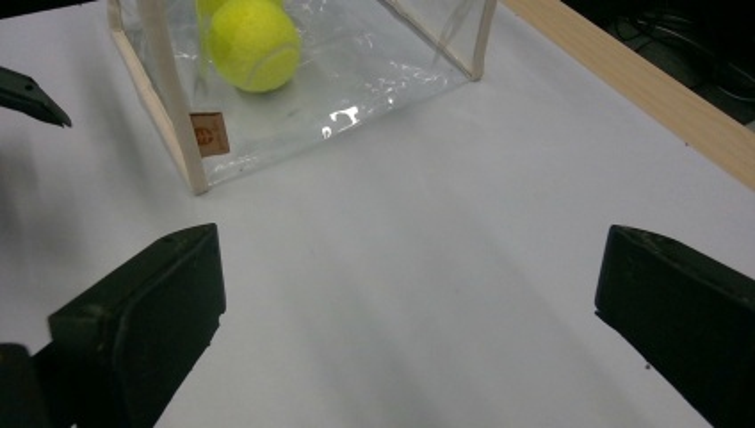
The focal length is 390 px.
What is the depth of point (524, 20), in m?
0.388
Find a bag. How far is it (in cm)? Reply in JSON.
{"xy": [355, 81], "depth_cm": 32.5}
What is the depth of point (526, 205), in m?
0.268
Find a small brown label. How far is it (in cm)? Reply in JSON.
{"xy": [209, 134], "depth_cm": 23.2}
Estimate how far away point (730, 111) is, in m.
1.280
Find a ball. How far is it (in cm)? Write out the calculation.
Position in the image: (253, 45)
Edge pixels: (211, 46), (300, 46)
Span in pixels = 300 − 211 = 89 px
True span ≈ 6.2 cm
Distance from the camera = focal length × true span ÷ span in pixels = 390 × 6.2 ÷ 89 = 27.2 cm
